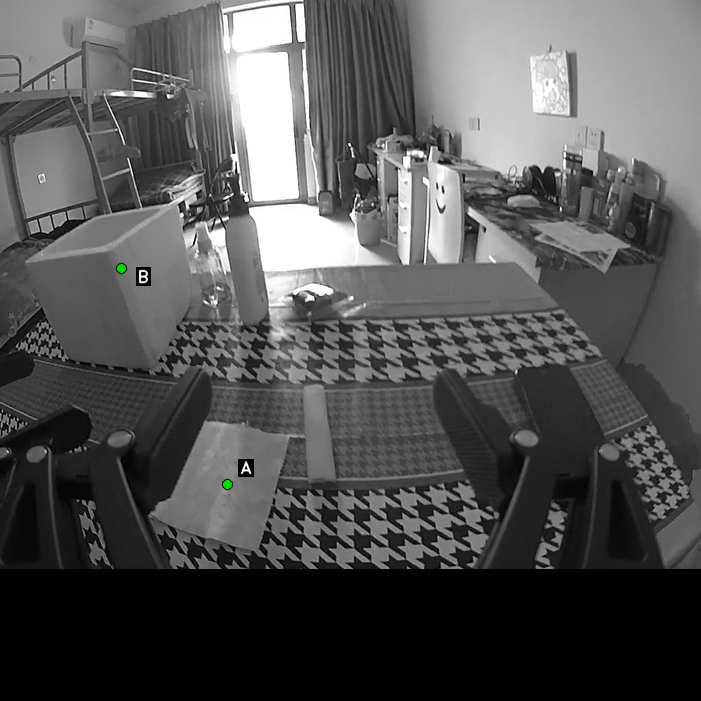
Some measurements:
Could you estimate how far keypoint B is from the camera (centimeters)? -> 28.2 cm
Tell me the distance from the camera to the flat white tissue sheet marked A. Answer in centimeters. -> 21.7 cm
